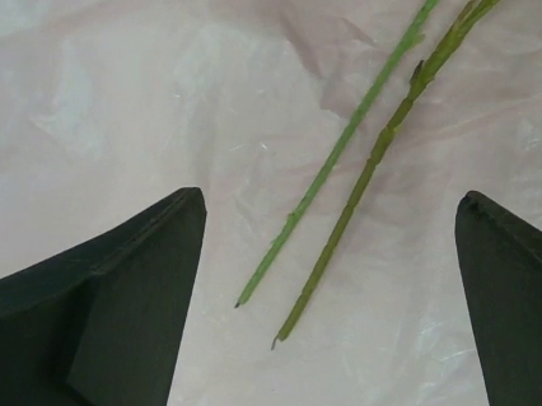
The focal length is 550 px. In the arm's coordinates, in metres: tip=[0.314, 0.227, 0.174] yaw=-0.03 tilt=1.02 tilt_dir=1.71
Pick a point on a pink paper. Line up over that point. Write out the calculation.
Pink paper: at (131, 8)
Going straight down, the gripper lands at: (409, 202)
Gap right in the image ~ -0.154 m
Gap up in the image ~ 0.112 m
Image right, in the arm's axes = (cos(yaw), sin(yaw)) = (cos(-0.03), sin(-0.03)) = (1.000, -0.030)
Image up, in the arm's axes = (-sin(yaw), cos(yaw)) = (0.030, 1.000)
Move = gap right * image right + gap up * image up = -0.154 * (1.000, -0.030) + 0.112 * (0.030, 1.000) = (-0.151, 0.117) m
Target = tip + move = (0.314, 0.227) + (-0.151, 0.117) = (0.163, 0.344) m
Distance to move = sqrt((-0.151)**2 + 0.117**2) = 0.191 m
Lined up before moving (within 0.02 m)? 0.191 >= 0.02, so no
